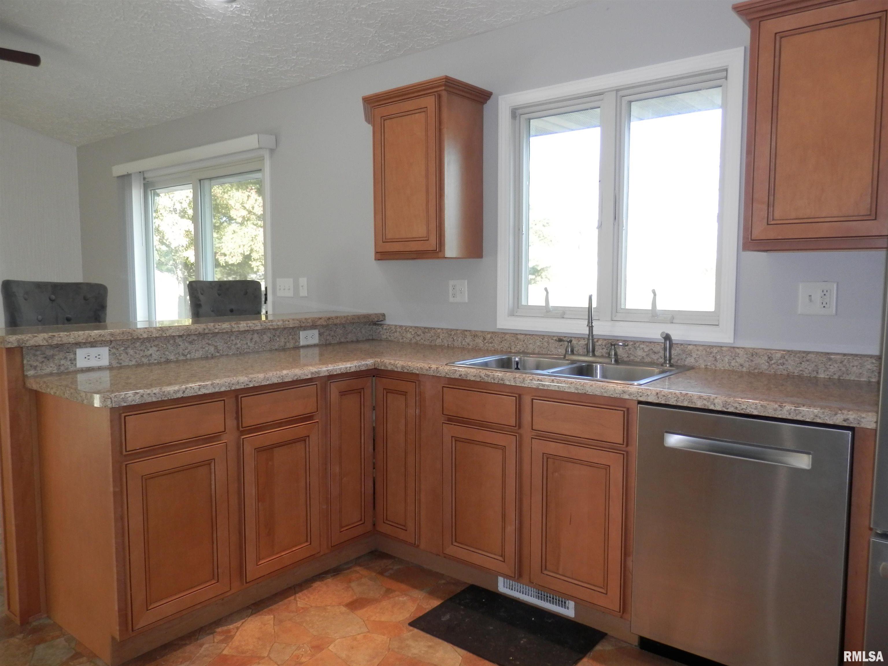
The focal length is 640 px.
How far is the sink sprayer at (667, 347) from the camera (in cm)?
256.4
